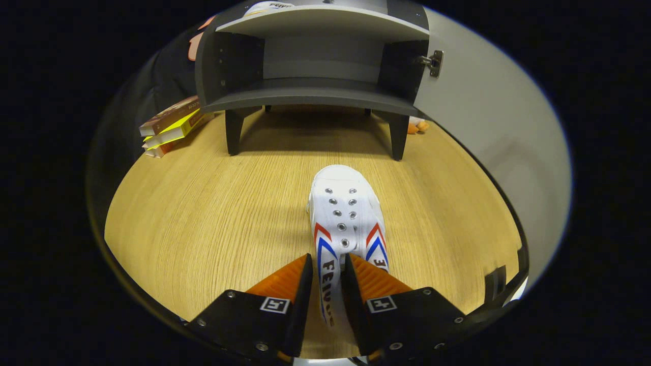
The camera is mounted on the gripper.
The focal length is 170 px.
**Question:** Quick one: the dark grey shoe cabinet @ (316, 91) nearer the lens than the wooden table @ (203, 218)?
A: No B: Yes
**Answer:** A

**Question:** How far back from the lens is the spot at (432, 90)?
A: 6.4 inches B: 12.5 inches C: 3.3 inches D: 1.7 inches
**Answer:** A

**Question:** Is it the case that the spot at (329, 244) lies farther from the camera than the spot at (419, 211)?
A: No B: Yes
**Answer:** A

**Question:** Compute the depth difference, the spot at (456, 178) minus the spot at (420, 222).
A: 7.0 inches B: 3.3 inches
**Answer:** B

